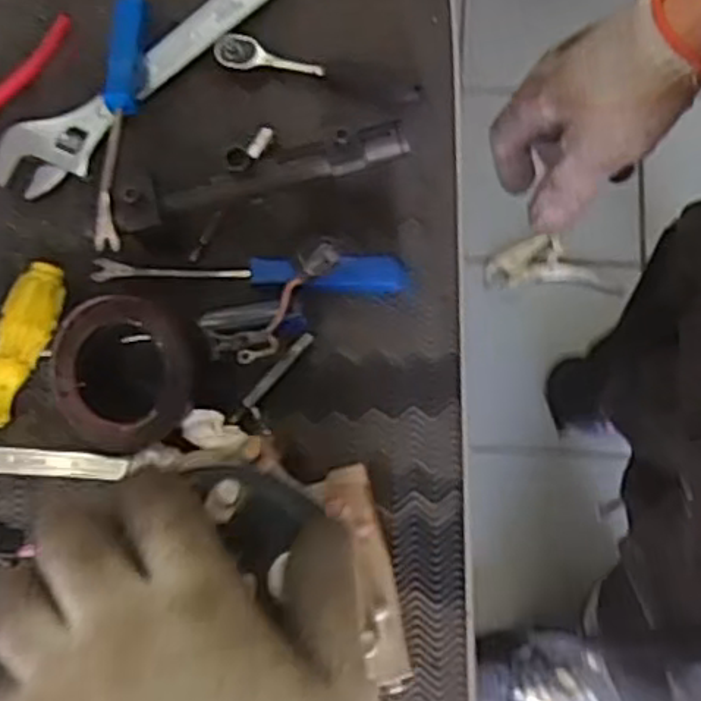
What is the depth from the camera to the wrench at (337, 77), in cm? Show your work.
Opposite edges: (214, 46), (419, 101)
True span across the view: about 14.5 cm
Span in pixels = sqrt((419 - 214)^2 + (101 - 46)^2) = 212 px
Focal length: about 900 px
Depth = focal length * true span / span in pixels = 900 * 14.5 / 212 = 61.6 cm
